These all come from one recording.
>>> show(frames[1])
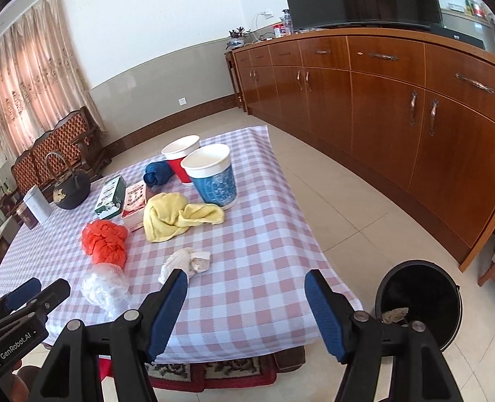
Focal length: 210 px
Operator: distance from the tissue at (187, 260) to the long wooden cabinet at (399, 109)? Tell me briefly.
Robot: Somewhere around 33.8 inches.
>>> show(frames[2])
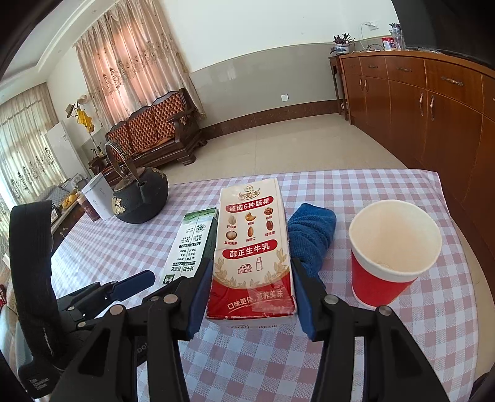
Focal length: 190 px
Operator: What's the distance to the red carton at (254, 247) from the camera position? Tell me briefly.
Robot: Maybe 4.6 inches.
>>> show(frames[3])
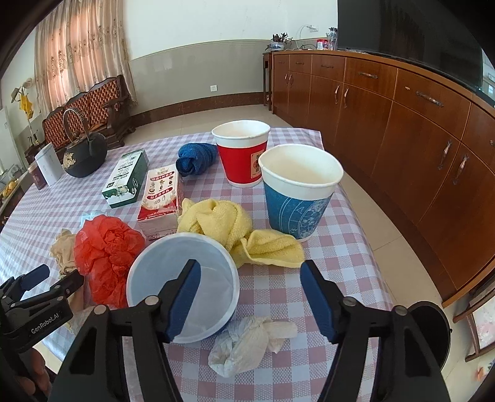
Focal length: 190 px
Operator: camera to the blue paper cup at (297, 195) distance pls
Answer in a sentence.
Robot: The camera is 5.5 inches from the blue paper cup at (297, 195).
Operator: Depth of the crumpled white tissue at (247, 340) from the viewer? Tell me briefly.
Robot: Roughly 4.0 inches from the viewpoint.
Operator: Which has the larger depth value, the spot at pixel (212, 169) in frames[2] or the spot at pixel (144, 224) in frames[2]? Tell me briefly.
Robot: Looks like the spot at pixel (212, 169) in frames[2].
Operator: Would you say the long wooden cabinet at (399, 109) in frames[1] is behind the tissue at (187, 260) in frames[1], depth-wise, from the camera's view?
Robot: Yes
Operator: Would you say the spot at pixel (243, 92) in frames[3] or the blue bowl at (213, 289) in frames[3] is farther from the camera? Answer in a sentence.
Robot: The spot at pixel (243, 92) in frames[3] is deeper.
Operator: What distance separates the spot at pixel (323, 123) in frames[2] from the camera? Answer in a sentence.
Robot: The camera is 72.3 inches from the spot at pixel (323, 123) in frames[2].
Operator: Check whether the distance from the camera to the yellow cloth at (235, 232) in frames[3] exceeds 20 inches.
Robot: No
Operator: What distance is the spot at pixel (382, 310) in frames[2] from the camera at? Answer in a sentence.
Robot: Its depth is about 2.4 inches.
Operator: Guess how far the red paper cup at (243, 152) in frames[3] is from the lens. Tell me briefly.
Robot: 8.6 inches from the camera.
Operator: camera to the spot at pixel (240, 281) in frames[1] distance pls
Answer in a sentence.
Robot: I'd estimate 8.6 inches.
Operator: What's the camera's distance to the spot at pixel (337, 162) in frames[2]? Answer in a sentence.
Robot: That's 45.8 inches.
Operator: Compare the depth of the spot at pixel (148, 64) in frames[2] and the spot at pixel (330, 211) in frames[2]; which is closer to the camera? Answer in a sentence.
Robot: The spot at pixel (330, 211) in frames[2] is closer to the camera.
